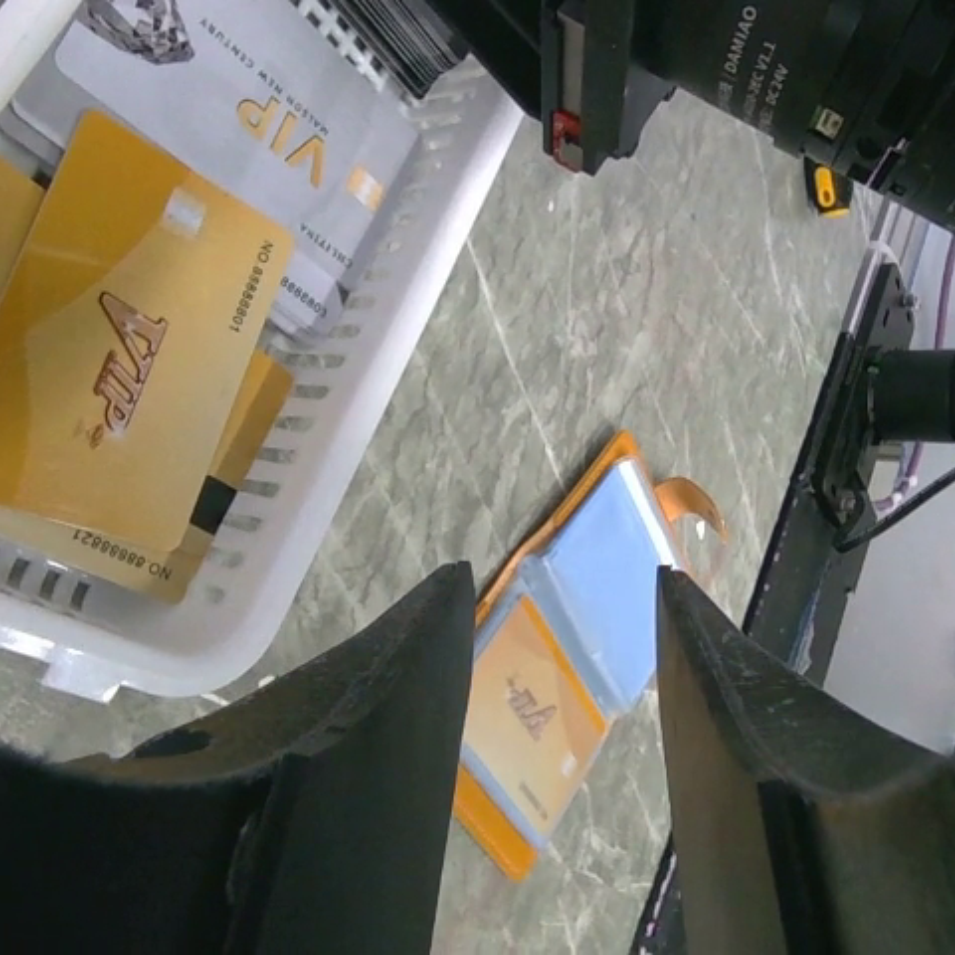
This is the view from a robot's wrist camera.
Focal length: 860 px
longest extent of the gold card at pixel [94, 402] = 8.5 cm
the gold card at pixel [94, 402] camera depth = 18.8 cm
